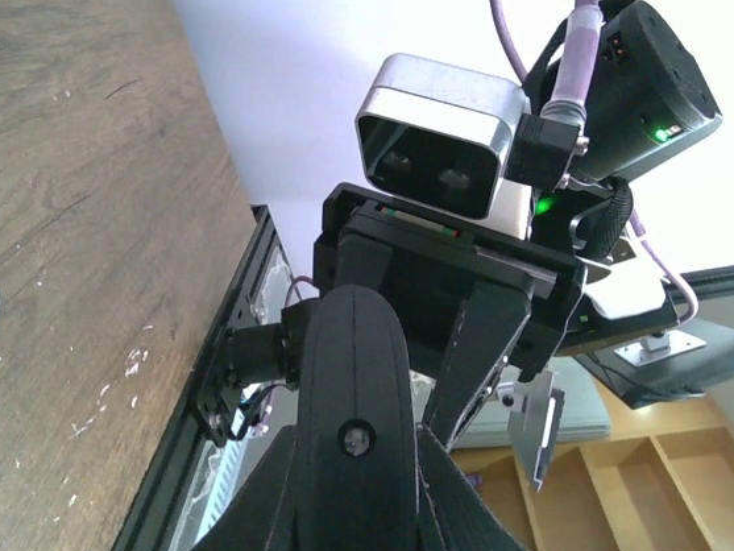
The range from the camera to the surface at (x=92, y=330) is 371 millimeters.
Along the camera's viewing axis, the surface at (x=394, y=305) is 206 millimeters out.
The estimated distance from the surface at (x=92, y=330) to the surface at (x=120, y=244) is 85 millimeters.
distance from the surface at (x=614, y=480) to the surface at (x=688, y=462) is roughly 529 millimeters
